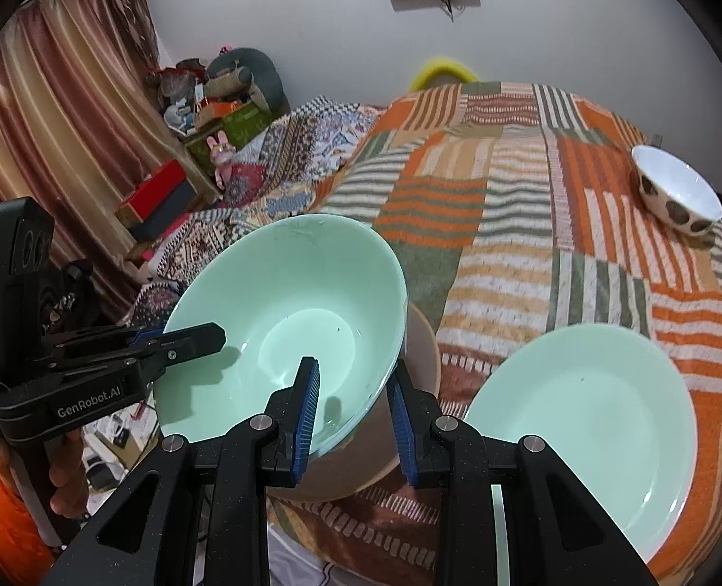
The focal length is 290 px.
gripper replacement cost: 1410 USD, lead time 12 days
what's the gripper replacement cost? 1410 USD
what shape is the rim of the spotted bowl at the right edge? Round
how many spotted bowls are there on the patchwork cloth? There is one spotted bowl.
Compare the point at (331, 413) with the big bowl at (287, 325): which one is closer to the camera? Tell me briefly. The point at (331, 413) sits closer.
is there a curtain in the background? Yes, there's a striped curtain on the left.
